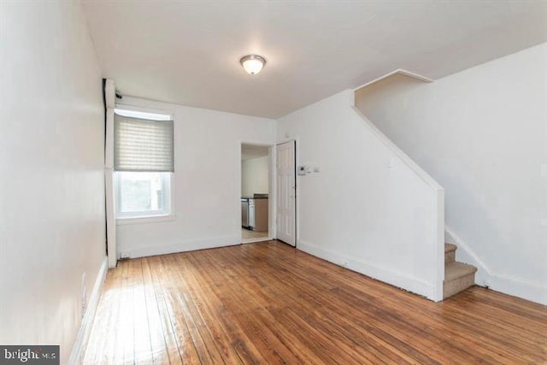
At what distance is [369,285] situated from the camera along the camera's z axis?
9.65 feet

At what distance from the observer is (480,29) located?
7.27 feet

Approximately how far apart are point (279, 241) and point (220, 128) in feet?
8.46

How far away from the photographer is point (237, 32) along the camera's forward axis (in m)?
2.24

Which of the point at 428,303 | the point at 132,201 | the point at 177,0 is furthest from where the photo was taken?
the point at 132,201

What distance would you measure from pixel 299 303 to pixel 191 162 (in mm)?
3062

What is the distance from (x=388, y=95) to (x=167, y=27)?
10.9 feet

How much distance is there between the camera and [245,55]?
2.64 metres

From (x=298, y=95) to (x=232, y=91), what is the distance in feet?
3.36

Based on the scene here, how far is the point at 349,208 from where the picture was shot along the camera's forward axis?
361 cm

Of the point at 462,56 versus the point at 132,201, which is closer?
the point at 462,56

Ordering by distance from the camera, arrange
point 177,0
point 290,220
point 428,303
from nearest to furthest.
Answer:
point 177,0 < point 428,303 < point 290,220

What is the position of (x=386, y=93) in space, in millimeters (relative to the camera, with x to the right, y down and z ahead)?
(1830, -1437, 3957)

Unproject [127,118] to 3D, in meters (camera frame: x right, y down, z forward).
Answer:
(-2.31, -1.02, 3.88)

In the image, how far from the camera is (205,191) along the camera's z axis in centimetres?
456

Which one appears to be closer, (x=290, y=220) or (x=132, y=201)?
(x=132, y=201)

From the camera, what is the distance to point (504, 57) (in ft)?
8.87

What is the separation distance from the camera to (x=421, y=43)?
2434 mm

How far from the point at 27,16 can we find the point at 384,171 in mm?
3261

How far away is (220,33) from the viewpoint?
89.1 inches

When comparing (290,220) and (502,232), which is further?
(290,220)

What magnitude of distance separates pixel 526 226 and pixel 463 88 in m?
1.73

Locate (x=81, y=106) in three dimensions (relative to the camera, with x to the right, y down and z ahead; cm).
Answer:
(-155, -61, 198)
